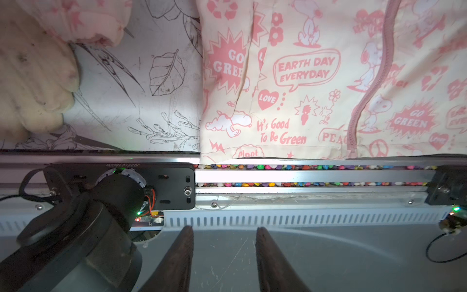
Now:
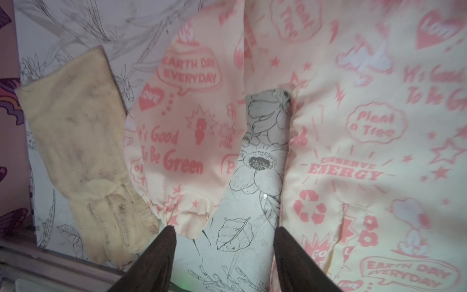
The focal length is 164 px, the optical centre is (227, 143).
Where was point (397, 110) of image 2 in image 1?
out of view
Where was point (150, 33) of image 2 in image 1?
out of view
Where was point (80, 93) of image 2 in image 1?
out of view
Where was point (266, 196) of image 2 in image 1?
[190, 19]
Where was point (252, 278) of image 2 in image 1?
[191, 119]
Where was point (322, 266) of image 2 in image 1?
[242, 74]
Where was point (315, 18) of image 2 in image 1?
out of view
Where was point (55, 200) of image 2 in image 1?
out of view
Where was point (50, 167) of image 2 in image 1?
out of view
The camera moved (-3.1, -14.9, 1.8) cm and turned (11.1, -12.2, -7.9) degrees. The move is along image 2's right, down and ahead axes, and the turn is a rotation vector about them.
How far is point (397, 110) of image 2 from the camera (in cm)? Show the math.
Match in image 1: out of view, so can't triangulate
Depth by eye ≈ 15.1 cm
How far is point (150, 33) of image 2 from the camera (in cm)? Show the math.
Match in image 1: out of view, so can't triangulate
Depth by eye ≈ 17.8 cm
